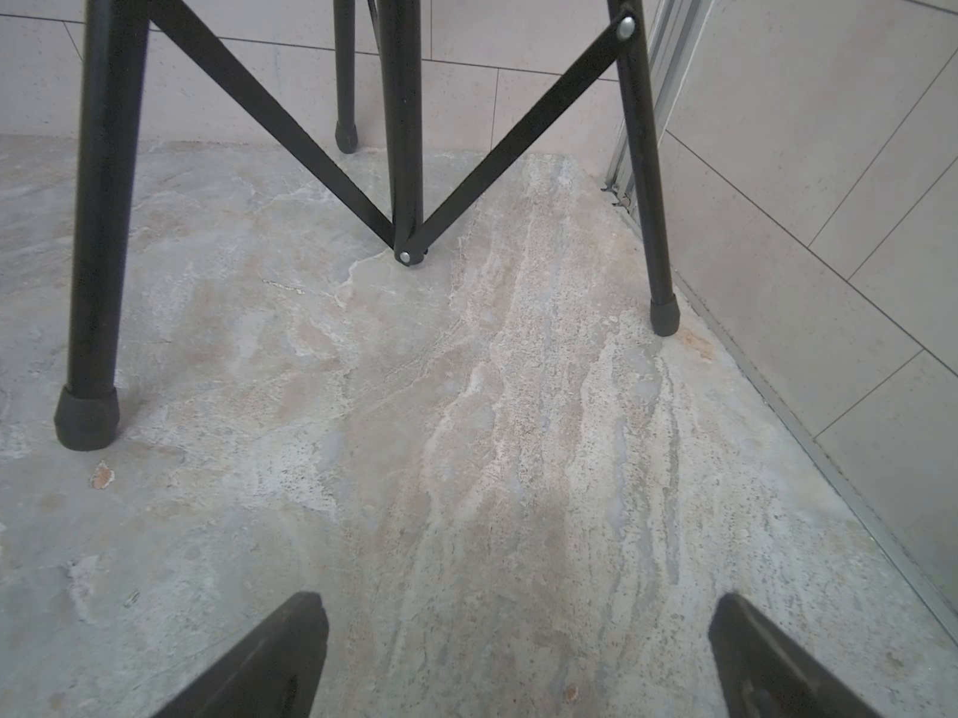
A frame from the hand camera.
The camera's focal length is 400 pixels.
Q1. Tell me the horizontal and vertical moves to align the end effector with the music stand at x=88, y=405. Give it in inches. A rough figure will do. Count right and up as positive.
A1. -7, 0

